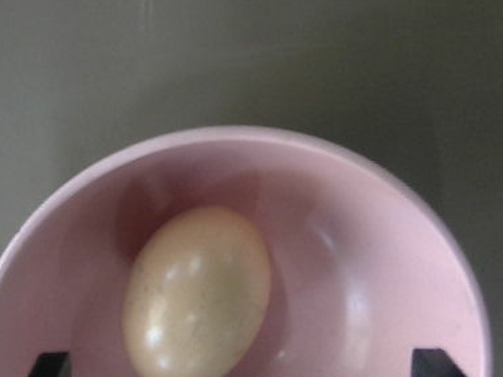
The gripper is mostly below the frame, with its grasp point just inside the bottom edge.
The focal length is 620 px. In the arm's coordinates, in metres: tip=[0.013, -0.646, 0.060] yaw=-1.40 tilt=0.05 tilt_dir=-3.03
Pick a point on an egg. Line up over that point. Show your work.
Egg: at (196, 297)
Where the gripper would land: (232, 333)
Offset right in the picture: about -0.010 m
Offset up in the picture: about 0.012 m
Picture right, in the arm's axes = (cos(yaw), sin(yaw)) = (cos(-1.40), sin(-1.40)) = (0.170, -0.985)
Picture up, in the arm's axes = (-sin(yaw), cos(yaw)) = (0.985, 0.170)
Move = offset right * picture right + offset up * picture up = -0.010 * (0.170, -0.985) + 0.012 * (0.985, 0.170) = (0.010, 0.012) m
Target = tip + move = (0.013, -0.646) + (0.010, 0.012) = (0.023, -0.634) m
Distance to move = sqrt(0.010^2 + 0.012^2) = 0.016 m
Lined up to begin with (within 0.02 m)? 0.016 < 0.02, so yes
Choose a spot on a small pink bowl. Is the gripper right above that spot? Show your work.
Small pink bowl: at (372, 279)
Where the gripper would land: (232, 333)
Offset right in the picture: about 0.043 m
Offset up in the picture: about 0.013 m
Picture right, in the arm's axes = (cos(yaw), sin(yaw)) = (cos(-1.40), sin(-1.40)) = (0.170, -0.985)
Picture up, in the arm's axes = (-sin(yaw), cos(yaw)) = (0.985, 0.170)
Move = offset right * picture right + offset up * picture up = 0.043 * (0.170, -0.985) + 0.013 * (0.985, 0.170) = (0.020, -0.040) m
Target = tip + move = (0.013, -0.646) + (0.020, -0.040) = (0.033, -0.686) m
Distance to move = sqrt(0.020^2 + (-0.040)^2) = 0.045 m
Lined up (within 0.02 m)? 0.045 >= 0.02, so no
